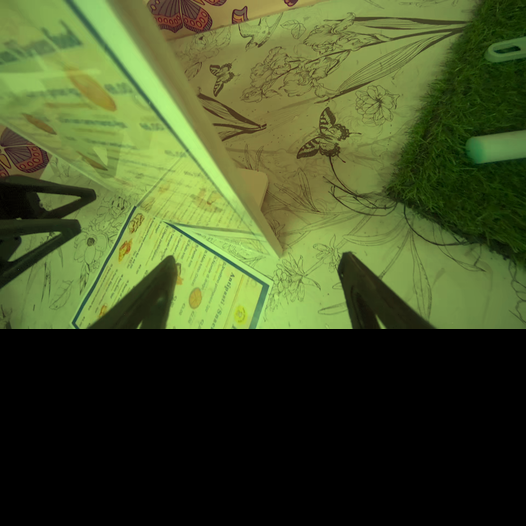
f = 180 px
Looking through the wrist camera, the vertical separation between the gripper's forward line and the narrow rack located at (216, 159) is forty-nine millimetres up.
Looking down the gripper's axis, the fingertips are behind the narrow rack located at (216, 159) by sixteen millimetres.
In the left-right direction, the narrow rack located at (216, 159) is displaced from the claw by twenty-one millimetres to the left.
